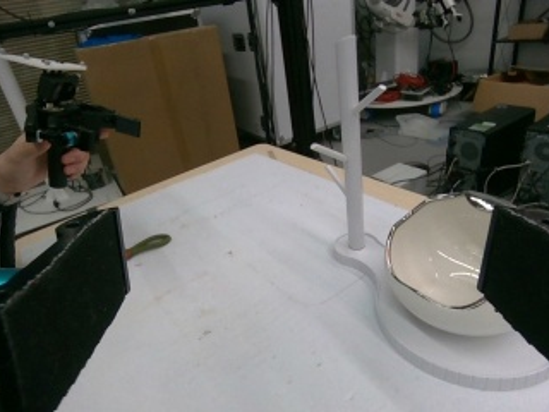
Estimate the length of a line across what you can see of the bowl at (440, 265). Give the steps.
Physical span: about 13.0 cm
Edge pixels: (434, 199), (452, 333)
Span in pixels = sqrt((452 - 434)^2 + (333 - 199)^2) = 135 px
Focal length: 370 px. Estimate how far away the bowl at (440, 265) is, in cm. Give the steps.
Distance from the camera = focal length * physical span / span in pixels = 370 * 13.0 / 135 = 35.6 cm
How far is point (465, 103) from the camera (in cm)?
315.2
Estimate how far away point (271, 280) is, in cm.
46.3
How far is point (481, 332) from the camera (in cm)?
29.8
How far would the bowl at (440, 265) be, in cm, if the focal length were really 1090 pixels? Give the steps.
Distance from the camera = focal length * physical span / span in pixels = 1090 * 13.0 / 135 = 105.0 cm
